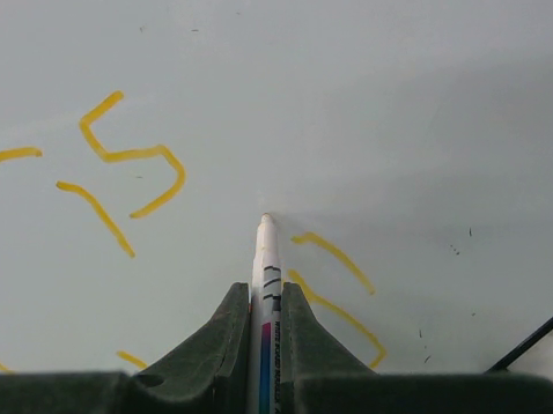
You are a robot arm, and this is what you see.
Where in the image do you see a marker, and how far from the camera (in inches)?
Answer:
x=266, y=260, 6.1 inches
Range to the whiteboard at x=402, y=81? Use a full sentence.
Answer:
The whiteboard at x=402, y=81 appears at a camera distance of 6.9 inches.
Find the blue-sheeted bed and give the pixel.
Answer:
I can't find the blue-sheeted bed in this picture.
